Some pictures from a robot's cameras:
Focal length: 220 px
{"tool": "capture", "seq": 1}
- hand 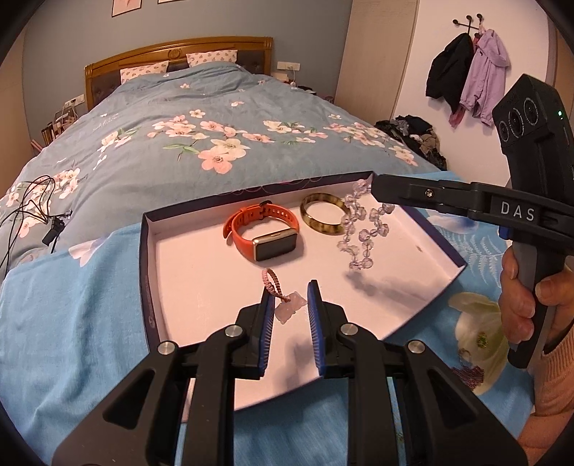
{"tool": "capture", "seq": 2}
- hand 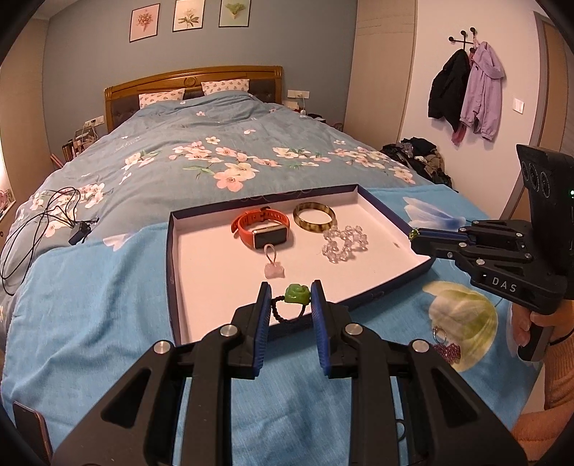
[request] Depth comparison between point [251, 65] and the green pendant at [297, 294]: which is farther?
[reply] Point [251, 65]
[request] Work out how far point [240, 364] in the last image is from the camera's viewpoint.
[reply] 6.1 cm
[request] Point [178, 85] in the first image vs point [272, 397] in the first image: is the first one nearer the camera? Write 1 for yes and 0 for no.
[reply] 0
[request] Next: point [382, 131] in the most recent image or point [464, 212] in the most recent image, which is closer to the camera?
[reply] Point [464, 212] in the most recent image
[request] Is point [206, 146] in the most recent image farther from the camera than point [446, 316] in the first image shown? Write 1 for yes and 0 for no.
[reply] 1
